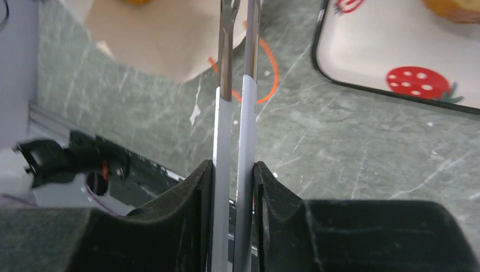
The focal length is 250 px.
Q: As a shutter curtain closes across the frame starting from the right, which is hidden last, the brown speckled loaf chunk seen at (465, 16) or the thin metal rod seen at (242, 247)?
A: the thin metal rod
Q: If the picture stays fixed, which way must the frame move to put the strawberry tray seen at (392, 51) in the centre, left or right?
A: right
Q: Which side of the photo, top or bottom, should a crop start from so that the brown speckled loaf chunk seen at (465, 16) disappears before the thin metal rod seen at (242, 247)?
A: top
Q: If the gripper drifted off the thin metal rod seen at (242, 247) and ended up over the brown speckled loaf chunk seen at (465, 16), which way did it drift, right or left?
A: right
